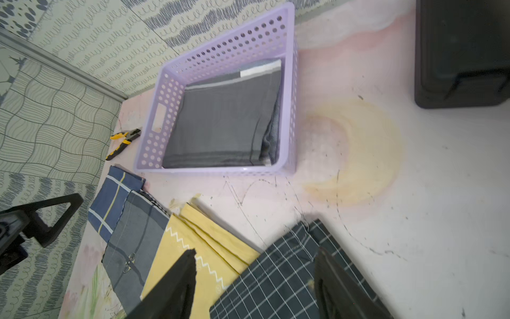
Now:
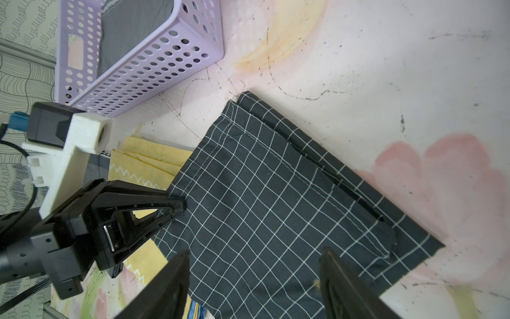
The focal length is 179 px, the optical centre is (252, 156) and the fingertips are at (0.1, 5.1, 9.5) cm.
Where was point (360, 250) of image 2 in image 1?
out of view
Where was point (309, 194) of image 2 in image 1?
out of view
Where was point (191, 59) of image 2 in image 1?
[268, 174]
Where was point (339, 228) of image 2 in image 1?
out of view
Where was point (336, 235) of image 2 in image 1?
out of view
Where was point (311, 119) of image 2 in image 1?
[373, 270]
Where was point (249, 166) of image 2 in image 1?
[310, 291]
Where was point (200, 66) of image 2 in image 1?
[271, 175]
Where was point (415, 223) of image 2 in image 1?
out of view
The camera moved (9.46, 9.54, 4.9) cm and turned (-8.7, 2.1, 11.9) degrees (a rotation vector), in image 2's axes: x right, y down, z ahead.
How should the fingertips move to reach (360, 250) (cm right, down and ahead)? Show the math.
In image 1: out of view, so can't triangulate
Depth: about 14.6 cm
Right of the camera: about 8.8 cm
Down from the camera: about 7.1 cm
From the fingertips = (right, down, depth) - fingertips = (8.8, 7.1, 14.6) - (0.1, 5.1, 9.5) = (8.7, 2.0, 5.1) cm
Between the fingers? no
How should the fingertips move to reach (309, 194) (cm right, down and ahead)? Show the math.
In image 1: out of view, so can't triangulate
Depth: about 16.9 cm
Right of the camera: about 5.4 cm
Down from the camera: about 3.3 cm
From the fingertips = (right, down, depth) - fingertips = (5.4, 3.3, 16.9) - (0.1, 5.1, 9.5) = (5.3, -1.8, 7.4) cm
Between the fingers? no
